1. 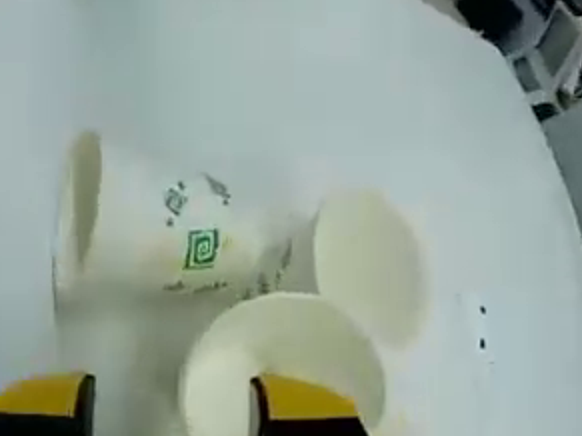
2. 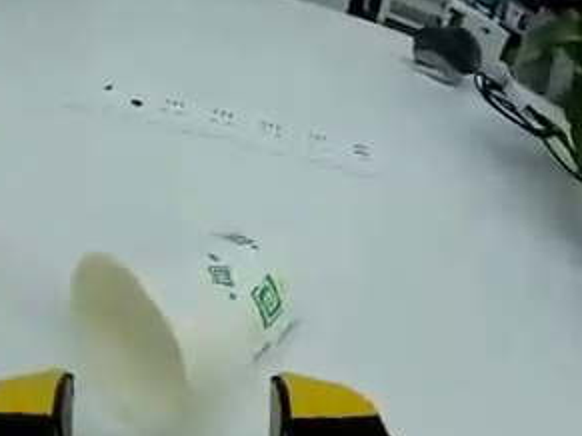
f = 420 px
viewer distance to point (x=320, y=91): 18.8 inches
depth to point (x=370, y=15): 94.1 inches
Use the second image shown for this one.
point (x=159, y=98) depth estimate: 13.9 inches
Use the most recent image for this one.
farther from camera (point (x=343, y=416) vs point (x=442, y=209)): Point (x=442, y=209)
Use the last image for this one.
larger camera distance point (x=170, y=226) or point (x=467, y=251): Point (x=467, y=251)
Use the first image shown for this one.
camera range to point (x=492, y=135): 23.5 inches
